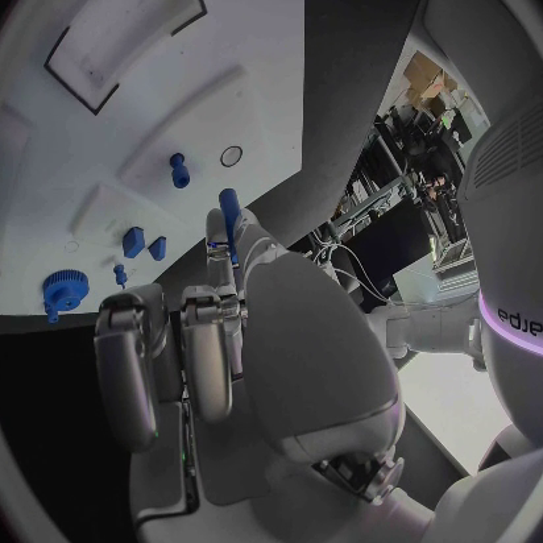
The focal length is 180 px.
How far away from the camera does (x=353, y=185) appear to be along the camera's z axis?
1.527m

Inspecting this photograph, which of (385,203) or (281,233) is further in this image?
(385,203)

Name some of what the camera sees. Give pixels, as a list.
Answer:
- task board (100, 150)
- slim blue peg (229, 210)
- blue gear (58, 290)

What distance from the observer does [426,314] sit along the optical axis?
0.326 meters

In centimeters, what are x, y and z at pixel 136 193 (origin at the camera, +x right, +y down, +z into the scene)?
(-11.6, -5.3, 12.1)

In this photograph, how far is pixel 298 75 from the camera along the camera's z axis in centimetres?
11.4

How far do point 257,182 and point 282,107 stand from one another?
92 mm

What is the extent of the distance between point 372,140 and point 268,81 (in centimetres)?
134.9

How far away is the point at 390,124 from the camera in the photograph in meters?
1.766

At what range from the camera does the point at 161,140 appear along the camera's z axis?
0.329 ft

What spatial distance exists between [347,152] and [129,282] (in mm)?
409

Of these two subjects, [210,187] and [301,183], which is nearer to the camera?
[210,187]

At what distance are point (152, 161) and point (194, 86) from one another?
0.055 metres

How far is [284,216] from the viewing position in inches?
15.23

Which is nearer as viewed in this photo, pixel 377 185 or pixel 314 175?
pixel 314 175

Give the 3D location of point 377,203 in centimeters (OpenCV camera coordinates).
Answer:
(78.5, -40.5, 113.4)

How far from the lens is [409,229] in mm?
1014

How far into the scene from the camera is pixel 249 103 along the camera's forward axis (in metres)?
0.118
